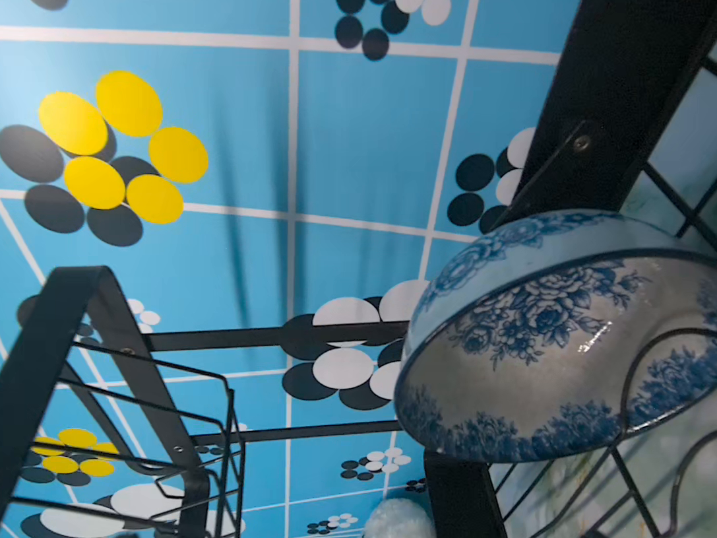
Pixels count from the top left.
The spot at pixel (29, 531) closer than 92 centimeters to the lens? Yep.
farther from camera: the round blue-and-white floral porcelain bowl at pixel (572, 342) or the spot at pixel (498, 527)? Ranking the round blue-and-white floral porcelain bowl at pixel (572, 342) and the spot at pixel (498, 527) by depth, the farther comes out as the spot at pixel (498, 527).
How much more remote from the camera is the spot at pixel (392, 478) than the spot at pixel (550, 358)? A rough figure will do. In this image, the spot at pixel (392, 478) is behind the spot at pixel (550, 358) by roughly 34 centimeters.
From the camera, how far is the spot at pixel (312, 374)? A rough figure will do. The camera's distance to the spot at pixel (312, 374) comes out to 40 centimeters.
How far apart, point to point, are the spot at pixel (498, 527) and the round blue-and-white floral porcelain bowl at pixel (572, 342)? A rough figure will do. Going straight from the spot at pixel (498, 527) to the round blue-and-white floral porcelain bowl at pixel (572, 342) covers 18 centimeters.
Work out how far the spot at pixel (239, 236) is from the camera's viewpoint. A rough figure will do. The spot at pixel (239, 236) is at a depth of 30 centimeters.
